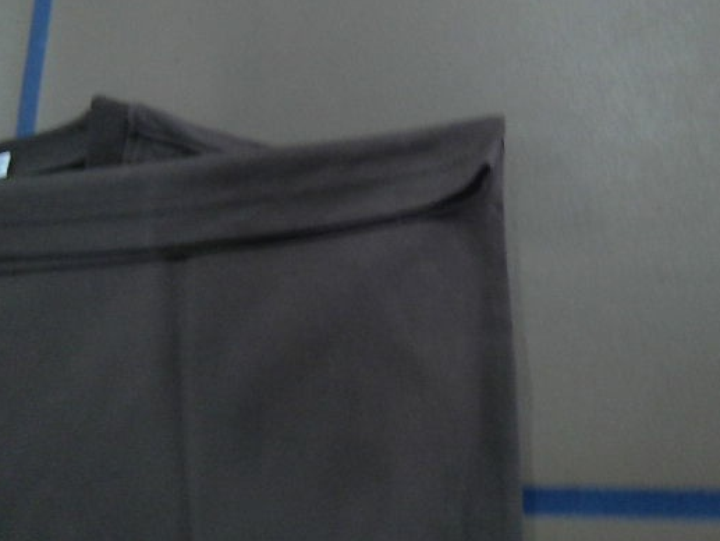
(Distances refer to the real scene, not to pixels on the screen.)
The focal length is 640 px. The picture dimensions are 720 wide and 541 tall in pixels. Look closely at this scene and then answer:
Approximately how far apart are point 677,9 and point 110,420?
271 mm

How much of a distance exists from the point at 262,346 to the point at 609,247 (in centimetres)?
13.4

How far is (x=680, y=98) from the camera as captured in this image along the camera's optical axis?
0.235 meters

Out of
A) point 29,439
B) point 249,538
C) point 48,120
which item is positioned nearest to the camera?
point 249,538

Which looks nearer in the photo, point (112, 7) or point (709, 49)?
point (709, 49)

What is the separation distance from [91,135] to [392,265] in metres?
0.150

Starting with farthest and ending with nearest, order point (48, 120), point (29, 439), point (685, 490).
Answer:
point (48, 120)
point (29, 439)
point (685, 490)

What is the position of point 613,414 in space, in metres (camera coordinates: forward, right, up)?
(0.217, 0.086, -0.049)

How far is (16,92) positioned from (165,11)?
80mm

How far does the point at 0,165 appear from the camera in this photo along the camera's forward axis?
0.971 feet

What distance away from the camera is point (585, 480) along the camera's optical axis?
0.214 metres

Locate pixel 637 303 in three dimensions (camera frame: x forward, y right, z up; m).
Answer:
(0.223, 0.097, -0.011)

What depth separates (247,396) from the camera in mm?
246

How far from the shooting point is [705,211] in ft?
0.735

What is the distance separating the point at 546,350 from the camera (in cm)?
22.6

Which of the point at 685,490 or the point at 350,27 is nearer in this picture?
the point at 685,490

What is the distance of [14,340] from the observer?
10.82 inches

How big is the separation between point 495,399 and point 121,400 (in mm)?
146

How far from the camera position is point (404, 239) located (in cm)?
24.5

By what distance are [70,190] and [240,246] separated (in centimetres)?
8.4

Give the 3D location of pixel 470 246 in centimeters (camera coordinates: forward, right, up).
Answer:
(23.9, 4.1, 0.9)

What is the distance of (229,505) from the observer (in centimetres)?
23.9

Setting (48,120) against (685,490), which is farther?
(48,120)
